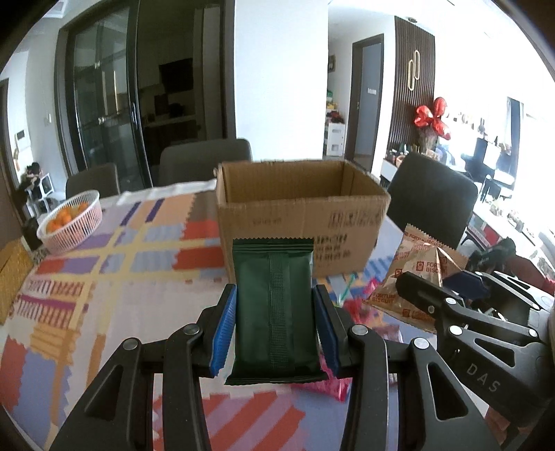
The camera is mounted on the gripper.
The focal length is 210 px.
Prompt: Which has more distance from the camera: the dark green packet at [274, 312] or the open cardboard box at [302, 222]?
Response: The open cardboard box

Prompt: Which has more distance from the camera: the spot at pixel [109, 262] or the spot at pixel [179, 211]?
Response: The spot at pixel [179, 211]

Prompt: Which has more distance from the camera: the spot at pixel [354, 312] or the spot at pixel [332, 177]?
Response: The spot at pixel [332, 177]

